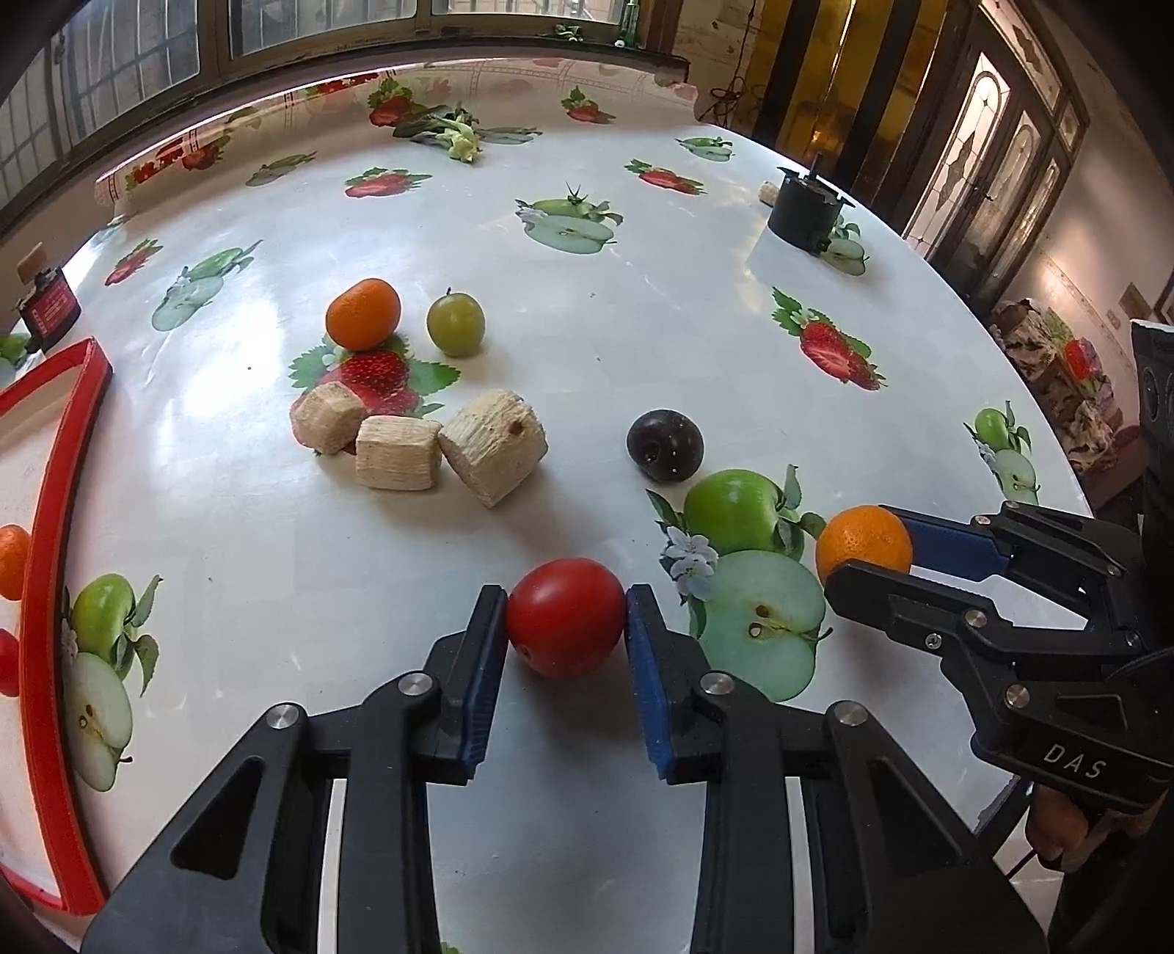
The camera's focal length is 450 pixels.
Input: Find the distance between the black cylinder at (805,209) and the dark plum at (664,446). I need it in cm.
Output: About 30.7 centimetres.
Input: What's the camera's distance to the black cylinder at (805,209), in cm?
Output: Its depth is about 29.1 centimetres.
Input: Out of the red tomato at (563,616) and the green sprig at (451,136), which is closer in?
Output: The red tomato is nearer.
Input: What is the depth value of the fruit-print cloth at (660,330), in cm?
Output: Estimated at 21.8 centimetres.
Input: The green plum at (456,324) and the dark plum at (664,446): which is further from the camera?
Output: The green plum is more distant.
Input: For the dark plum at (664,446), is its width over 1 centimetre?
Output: Yes.
